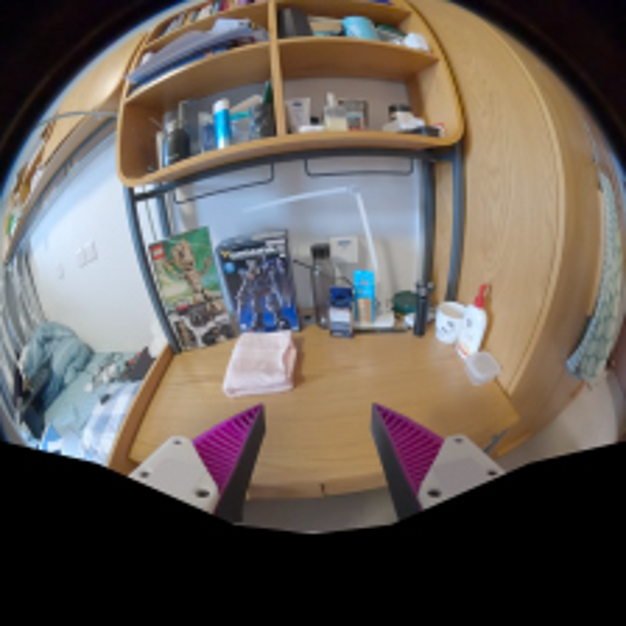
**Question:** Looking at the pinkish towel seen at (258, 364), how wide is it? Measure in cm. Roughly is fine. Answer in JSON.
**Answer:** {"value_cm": 17}

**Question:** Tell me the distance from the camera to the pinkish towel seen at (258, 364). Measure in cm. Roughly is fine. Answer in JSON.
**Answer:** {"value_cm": 60}

